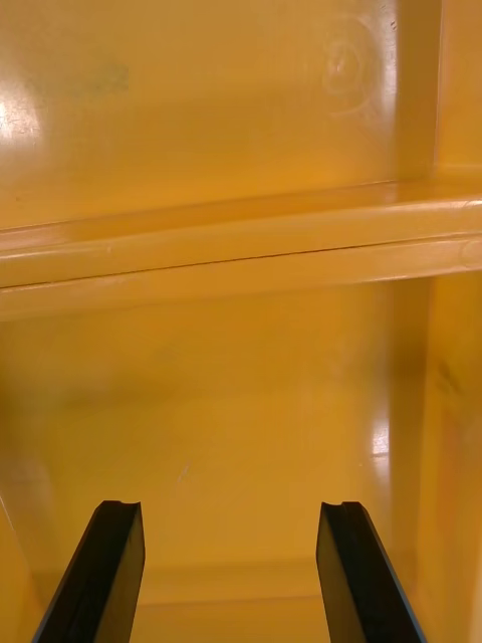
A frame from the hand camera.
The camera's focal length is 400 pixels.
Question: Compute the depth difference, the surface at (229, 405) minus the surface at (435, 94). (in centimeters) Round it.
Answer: about 6 cm

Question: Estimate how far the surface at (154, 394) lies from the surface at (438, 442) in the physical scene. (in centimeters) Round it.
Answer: about 18 cm

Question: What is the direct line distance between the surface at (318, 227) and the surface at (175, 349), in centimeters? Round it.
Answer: about 12 cm

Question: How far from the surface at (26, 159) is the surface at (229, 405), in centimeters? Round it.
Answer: about 18 cm

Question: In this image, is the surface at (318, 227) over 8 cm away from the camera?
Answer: yep

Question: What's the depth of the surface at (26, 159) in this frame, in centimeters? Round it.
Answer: about 21 cm

